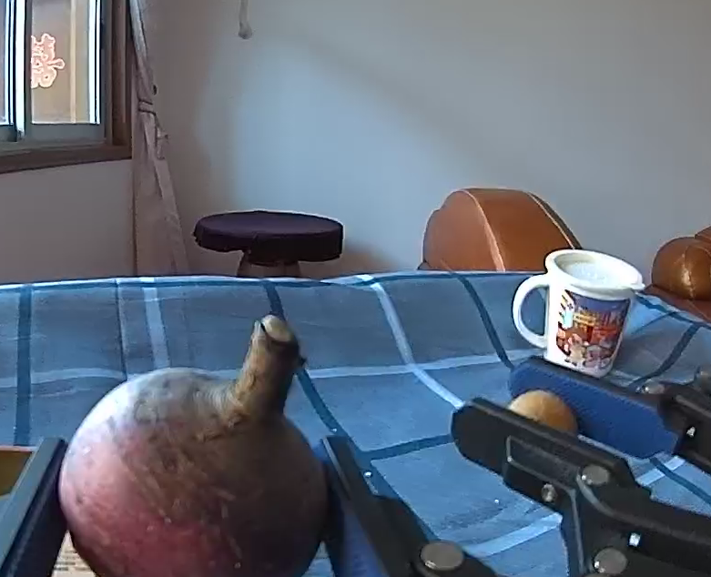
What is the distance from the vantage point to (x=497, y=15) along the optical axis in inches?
90.89

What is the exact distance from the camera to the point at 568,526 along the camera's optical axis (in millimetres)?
114

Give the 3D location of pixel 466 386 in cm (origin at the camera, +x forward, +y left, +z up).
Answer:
(44.5, -9.3, -7.7)

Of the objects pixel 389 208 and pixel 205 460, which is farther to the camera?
pixel 389 208

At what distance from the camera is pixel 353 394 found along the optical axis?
0.411 meters

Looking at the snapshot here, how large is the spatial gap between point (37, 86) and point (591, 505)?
2.114 meters

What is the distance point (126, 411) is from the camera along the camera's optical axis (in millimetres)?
85

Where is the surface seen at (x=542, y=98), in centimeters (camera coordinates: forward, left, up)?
(239.4, -91.2, 85.5)

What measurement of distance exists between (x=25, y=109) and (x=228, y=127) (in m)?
1.077

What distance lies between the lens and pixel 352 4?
2.333 metres

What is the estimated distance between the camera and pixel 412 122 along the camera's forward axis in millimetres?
2458

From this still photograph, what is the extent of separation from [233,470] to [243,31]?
2.649 m

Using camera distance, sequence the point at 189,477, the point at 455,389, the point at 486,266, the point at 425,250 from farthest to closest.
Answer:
the point at 425,250, the point at 486,266, the point at 455,389, the point at 189,477

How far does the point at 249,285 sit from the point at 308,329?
0.064 metres

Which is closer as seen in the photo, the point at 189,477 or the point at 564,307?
the point at 189,477

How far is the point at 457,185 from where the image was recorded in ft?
8.246

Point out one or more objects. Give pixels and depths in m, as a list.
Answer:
- beetroot (198, 496): 0.078 m
- printed mug (585, 318): 0.471 m
- stool (267, 237): 2.082 m

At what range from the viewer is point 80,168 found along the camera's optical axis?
6.099ft
